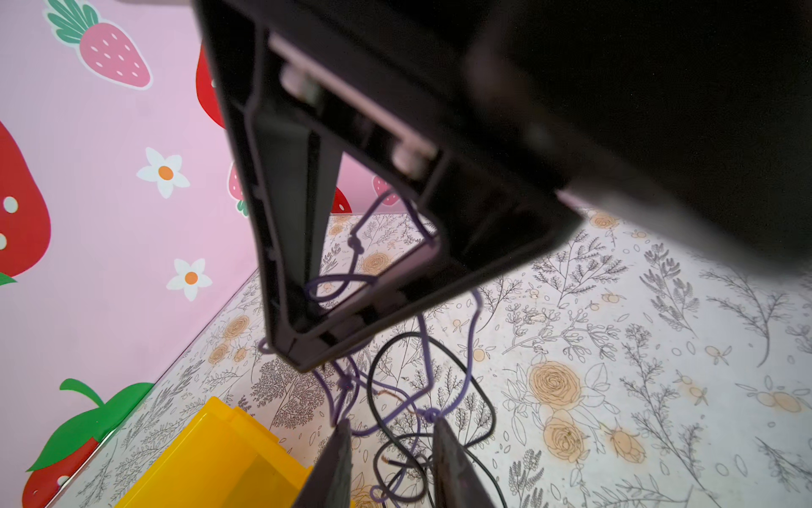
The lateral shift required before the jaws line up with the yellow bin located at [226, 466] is 142 millimeters left.
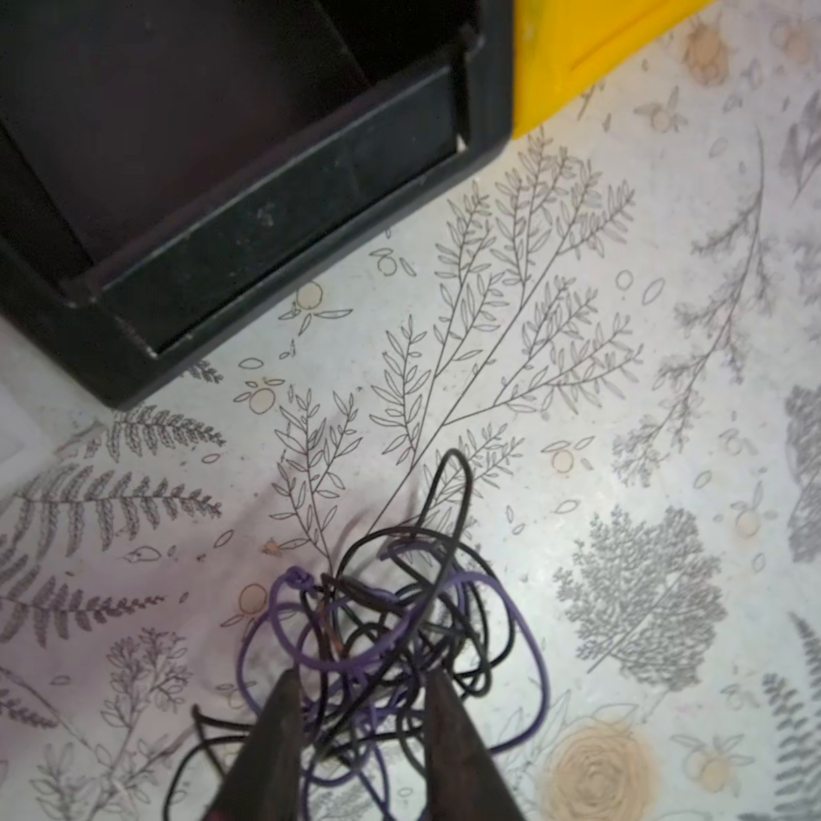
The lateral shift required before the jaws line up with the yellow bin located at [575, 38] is 50 millimeters right.
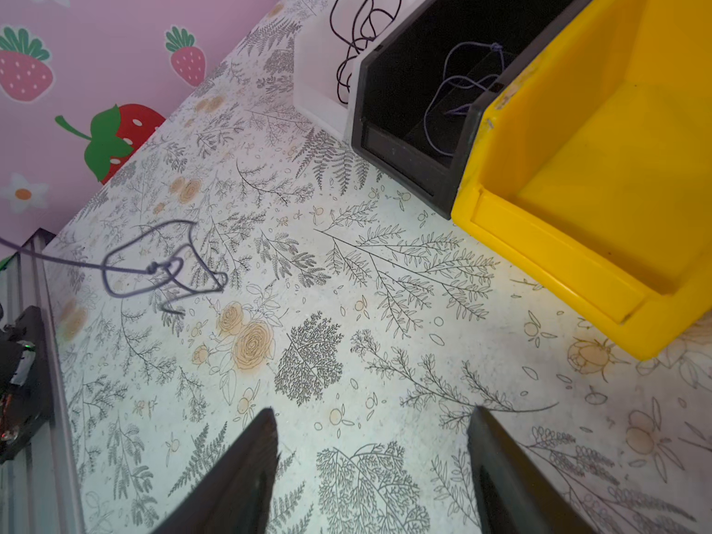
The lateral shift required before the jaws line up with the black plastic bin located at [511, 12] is 116 millimeters right.
